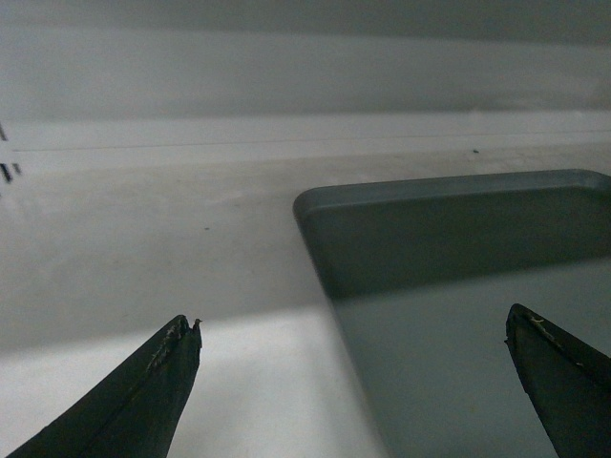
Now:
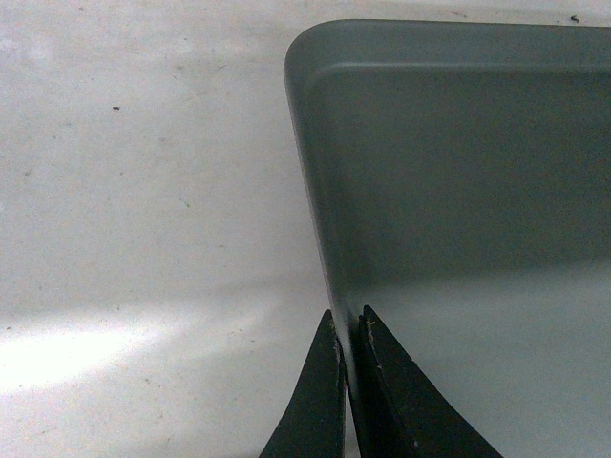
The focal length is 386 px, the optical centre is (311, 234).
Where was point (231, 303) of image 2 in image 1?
[281, 312]
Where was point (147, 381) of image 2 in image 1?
[246, 345]
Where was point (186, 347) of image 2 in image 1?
[262, 331]
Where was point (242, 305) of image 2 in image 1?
[287, 312]
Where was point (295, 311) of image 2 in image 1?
[313, 312]
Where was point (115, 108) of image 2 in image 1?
[206, 228]
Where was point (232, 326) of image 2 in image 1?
[283, 321]
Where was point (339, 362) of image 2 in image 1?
on the gripper
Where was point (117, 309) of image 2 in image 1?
[226, 318]
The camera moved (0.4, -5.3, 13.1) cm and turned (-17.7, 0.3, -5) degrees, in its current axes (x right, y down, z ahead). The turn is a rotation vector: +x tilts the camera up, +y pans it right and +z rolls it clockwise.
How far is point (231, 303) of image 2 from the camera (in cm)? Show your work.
In image 1: (281, 312)
Lens distortion: small
With the camera's turn undone = (281, 312) rotated by (17.7, -0.3, 5) degrees = (278, 189)
Disparity in y = 189 - 303 = -114 px
Pixels from centre = 189 - 234 = -45 px
Depth = (focal length × move down - pixels from centre × move ahead) / disparity = (386 × (-5.3) - (-45) × 13.1) / (-114) = (-2045.8 - (-589.5)) / (-114) = -1456.3 / (-114) = 12.8 cm
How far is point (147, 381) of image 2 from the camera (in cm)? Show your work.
In image 1: (246, 345)
Lens distortion: small
With the camera's turn undone = (246, 345) rotated by (17.7, -0.3, 5) degrees = (242, 217)
Disparity in y = 217 - 381 = -164 px
Pixels from centre = 217 - 234 = -17 px
Depth = (focal length × move down - pixels from centre × move ahead) / disparity = (386 × (-5.3) - (-17) × 13.1) / (-164) = (-2045.8 - (-222.7)) / (-164) = -1823.1 / (-164) = 11.1 cm
